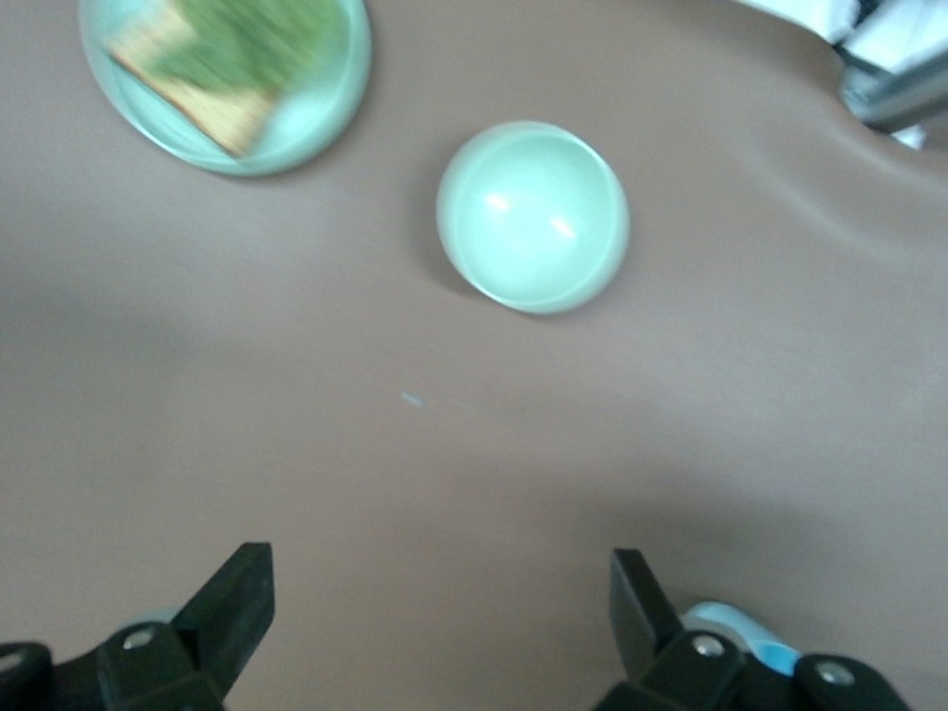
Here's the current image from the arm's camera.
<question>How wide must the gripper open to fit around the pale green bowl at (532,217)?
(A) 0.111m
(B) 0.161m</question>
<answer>B</answer>
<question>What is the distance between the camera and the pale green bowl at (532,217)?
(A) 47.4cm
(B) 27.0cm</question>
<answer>A</answer>
